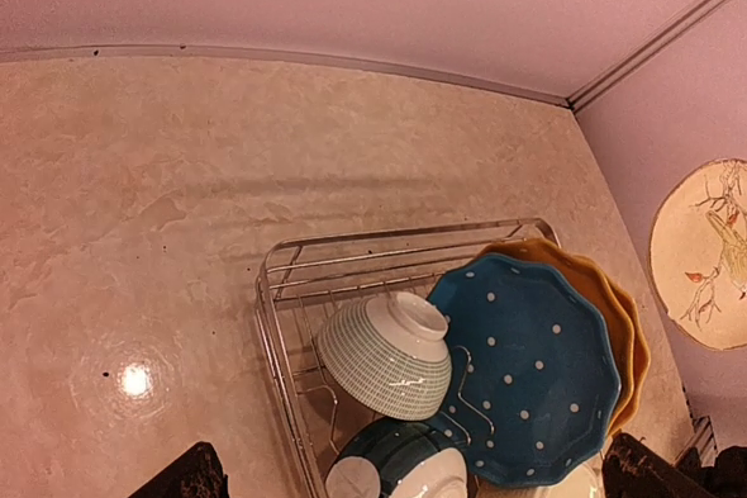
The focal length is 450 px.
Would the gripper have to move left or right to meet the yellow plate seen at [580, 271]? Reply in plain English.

In the photo, the yellow plate seen at [580, 271] is found to the right of the gripper.

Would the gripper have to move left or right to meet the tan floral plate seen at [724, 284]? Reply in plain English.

In the photo, the tan floral plate seen at [724, 284] is found to the right of the gripper.

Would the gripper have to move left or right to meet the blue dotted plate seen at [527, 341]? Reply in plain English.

In the photo, the blue dotted plate seen at [527, 341] is found to the right of the gripper.

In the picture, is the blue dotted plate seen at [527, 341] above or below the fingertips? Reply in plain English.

In the picture, the blue dotted plate seen at [527, 341] is above the fingertips.

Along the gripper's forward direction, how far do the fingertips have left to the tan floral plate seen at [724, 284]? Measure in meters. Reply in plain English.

Counting only the direction the gripper points, the tan floral plate seen at [724, 284] is ahead of the jaw tips by 0.264m.

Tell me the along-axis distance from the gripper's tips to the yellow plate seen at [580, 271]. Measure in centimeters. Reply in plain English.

In the pointing direction, the distance still to close between the jaws and the yellow plate seen at [580, 271] is 22.3cm.

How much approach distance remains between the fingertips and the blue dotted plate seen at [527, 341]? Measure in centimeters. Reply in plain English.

The approach depth from the fingertips to the blue dotted plate seen at [527, 341] is about 21.0cm.

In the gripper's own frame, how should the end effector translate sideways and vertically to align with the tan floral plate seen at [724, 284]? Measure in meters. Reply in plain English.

The sideways and vertical offset from the gripper's axis to the tan floral plate seen at [724, 284] is 0.333m right and 0.117m down.

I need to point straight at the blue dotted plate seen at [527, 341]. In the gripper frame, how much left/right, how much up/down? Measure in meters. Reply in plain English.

The in-plane displacement from the gripper axis to the blue dotted plate seen at [527, 341] amounts to 0.095m right and 0.130m down.

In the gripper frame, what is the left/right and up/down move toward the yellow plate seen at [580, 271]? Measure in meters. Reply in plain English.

In gripper coordinates, pointing the fingers straight at the yellow plate seen at [580, 271] calls for a shift of 0.134m right and 0.074m down.

